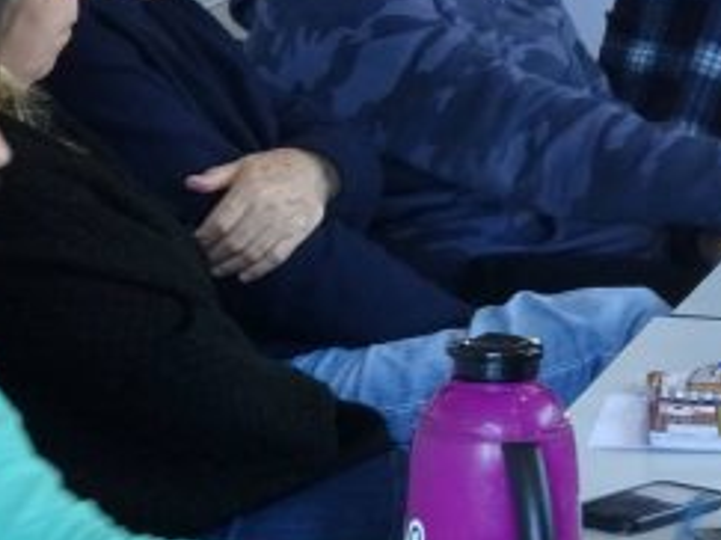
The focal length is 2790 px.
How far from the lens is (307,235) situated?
2.87m

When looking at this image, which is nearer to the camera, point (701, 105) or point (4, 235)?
point (4, 235)

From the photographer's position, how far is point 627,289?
3.21m

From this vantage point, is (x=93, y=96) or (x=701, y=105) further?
(x=701, y=105)

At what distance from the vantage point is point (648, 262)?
3.59 metres

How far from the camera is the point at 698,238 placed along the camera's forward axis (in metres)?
3.78

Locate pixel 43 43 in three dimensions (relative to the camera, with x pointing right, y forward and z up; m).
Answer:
(-0.28, 2.43, 0.20)

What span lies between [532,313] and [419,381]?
29 centimetres

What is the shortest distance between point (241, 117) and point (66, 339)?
0.73 m

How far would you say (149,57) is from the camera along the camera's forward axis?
2786 mm

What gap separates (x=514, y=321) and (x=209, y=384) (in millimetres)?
760

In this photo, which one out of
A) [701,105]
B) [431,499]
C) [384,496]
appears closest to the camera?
[431,499]

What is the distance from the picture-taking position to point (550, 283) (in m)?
3.47

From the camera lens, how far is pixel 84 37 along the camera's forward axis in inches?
107

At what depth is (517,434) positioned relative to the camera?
148 centimetres

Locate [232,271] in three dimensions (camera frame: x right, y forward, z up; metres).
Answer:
(-0.13, 2.83, 0.00)

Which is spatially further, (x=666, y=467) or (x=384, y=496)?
(x=384, y=496)

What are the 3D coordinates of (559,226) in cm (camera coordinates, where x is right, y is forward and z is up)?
(25, 358, 6)

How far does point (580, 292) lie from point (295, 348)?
1.30ft

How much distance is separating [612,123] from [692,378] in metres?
1.02

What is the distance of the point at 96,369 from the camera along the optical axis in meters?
2.29

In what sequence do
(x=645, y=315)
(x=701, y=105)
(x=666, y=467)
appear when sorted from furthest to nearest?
(x=701, y=105) → (x=645, y=315) → (x=666, y=467)

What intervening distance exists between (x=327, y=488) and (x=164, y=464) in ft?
0.63
